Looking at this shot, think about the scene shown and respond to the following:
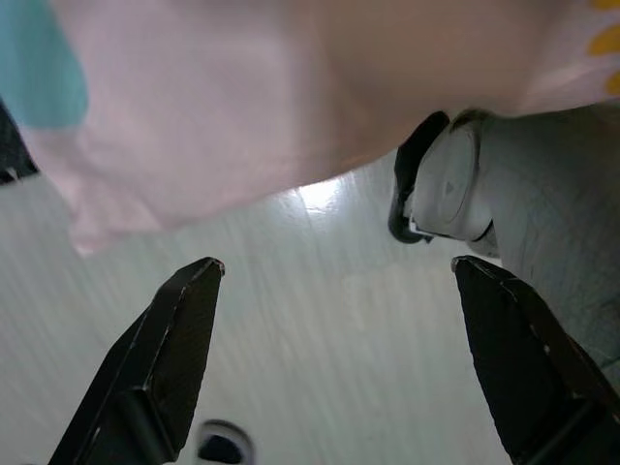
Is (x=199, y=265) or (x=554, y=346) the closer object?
(x=554, y=346)

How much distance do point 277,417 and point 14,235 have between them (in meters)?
0.573

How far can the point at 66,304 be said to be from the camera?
0.716 m

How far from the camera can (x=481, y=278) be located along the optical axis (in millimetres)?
97

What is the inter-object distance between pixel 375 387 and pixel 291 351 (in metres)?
0.168

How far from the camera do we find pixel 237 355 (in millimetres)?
723

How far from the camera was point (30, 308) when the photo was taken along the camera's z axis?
721 millimetres

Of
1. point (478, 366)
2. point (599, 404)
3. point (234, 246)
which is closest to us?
point (599, 404)

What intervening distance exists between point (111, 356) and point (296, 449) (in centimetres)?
79.7

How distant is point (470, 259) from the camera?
10.6 centimetres

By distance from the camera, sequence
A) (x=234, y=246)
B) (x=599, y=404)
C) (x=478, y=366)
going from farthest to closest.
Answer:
1. (x=234, y=246)
2. (x=478, y=366)
3. (x=599, y=404)

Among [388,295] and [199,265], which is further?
[388,295]

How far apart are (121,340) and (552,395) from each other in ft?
0.265

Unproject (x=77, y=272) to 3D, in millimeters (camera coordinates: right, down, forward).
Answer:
(-420, 73, 698)

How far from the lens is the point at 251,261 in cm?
67.6

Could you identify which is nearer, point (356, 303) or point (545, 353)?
point (545, 353)

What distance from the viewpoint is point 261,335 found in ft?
2.331

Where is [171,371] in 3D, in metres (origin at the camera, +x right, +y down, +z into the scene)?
(-0.027, 0.027, 0.075)

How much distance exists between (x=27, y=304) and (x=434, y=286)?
2.398 ft

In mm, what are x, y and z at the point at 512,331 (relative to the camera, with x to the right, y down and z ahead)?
(42, 21, 82)

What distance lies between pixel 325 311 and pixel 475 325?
1.979 ft

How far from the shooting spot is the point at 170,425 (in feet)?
0.242

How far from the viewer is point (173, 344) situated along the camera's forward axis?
77 mm
